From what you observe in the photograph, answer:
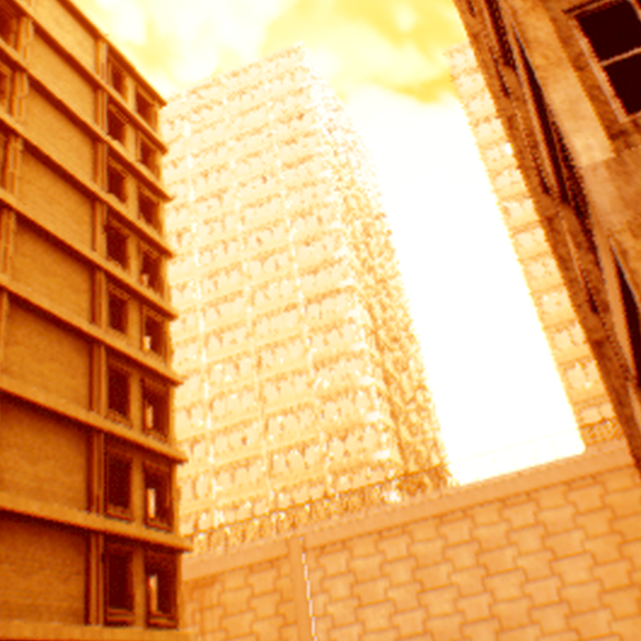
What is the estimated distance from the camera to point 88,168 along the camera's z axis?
30.6m

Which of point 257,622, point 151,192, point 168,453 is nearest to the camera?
point 168,453

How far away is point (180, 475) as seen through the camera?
70.0 m

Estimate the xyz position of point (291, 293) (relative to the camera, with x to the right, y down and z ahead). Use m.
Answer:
(-2.62, -3.01, 71.91)

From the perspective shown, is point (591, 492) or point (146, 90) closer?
point (146, 90)

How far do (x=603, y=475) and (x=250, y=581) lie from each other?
23.3 meters

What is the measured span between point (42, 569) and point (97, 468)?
3768mm

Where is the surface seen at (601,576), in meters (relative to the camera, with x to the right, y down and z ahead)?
(15.65, 13.50, 47.46)

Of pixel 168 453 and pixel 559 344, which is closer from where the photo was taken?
pixel 168 453

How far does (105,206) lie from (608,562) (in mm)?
34694

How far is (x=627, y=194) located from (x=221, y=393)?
65.7m

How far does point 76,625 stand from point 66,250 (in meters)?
11.6

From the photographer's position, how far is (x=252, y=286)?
73.6 metres

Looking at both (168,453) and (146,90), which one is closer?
(168,453)

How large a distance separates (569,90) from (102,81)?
2937 centimetres

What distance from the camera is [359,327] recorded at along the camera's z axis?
68.3m

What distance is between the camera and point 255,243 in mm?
75489

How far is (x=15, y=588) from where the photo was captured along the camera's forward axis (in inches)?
874

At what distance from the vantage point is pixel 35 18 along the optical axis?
28.7m

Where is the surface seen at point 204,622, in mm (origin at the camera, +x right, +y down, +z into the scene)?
(-7403, 18372, 55390)

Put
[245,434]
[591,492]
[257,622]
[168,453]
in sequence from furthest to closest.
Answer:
1. [245,434]
2. [257,622]
3. [591,492]
4. [168,453]

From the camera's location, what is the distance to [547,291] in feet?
207

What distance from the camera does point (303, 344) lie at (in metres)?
69.8
